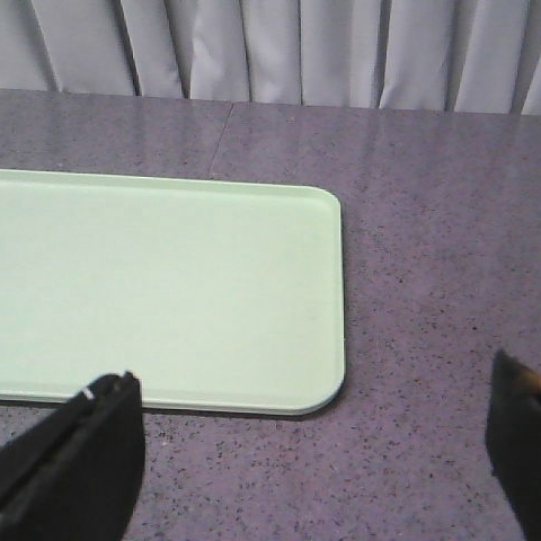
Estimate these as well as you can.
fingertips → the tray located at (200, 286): 12.8 inches
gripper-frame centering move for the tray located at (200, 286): left: 3.3 inches, then down: 4.0 inches
